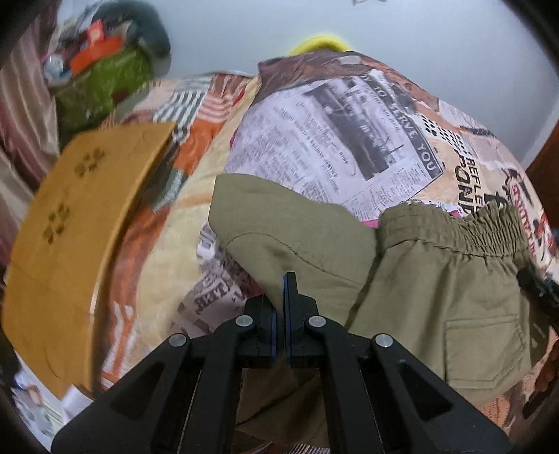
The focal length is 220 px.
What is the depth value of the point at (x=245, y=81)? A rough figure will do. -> 18 in
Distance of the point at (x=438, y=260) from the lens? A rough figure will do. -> 5 in
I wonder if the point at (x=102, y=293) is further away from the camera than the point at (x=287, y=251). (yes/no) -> yes
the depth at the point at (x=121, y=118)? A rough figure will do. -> 15 in
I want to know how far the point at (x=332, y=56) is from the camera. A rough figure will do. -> 12 in
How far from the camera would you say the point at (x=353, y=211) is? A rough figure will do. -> 9 in
